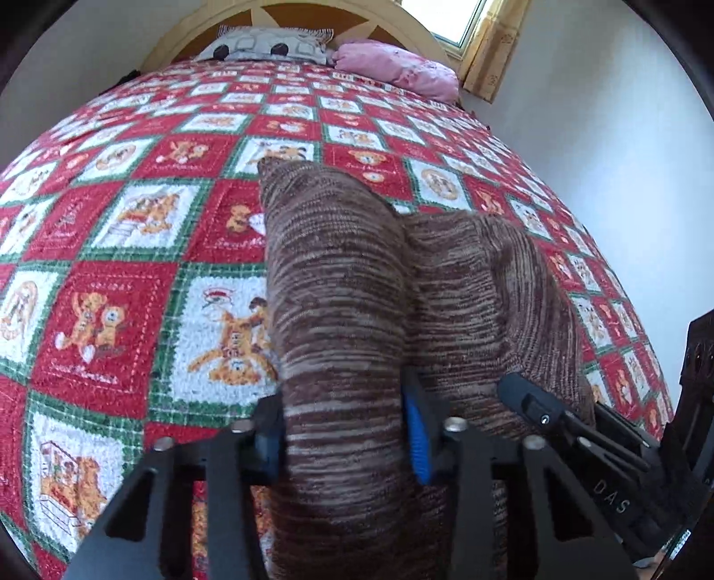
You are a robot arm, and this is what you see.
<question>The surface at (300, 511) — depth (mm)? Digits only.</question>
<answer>68</answer>
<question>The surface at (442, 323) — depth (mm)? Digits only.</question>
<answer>143</answer>
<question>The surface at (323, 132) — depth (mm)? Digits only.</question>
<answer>306</answer>
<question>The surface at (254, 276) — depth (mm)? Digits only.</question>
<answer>155</answer>
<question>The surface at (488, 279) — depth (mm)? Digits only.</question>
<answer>153</answer>
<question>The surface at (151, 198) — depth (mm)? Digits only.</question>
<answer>166</answer>
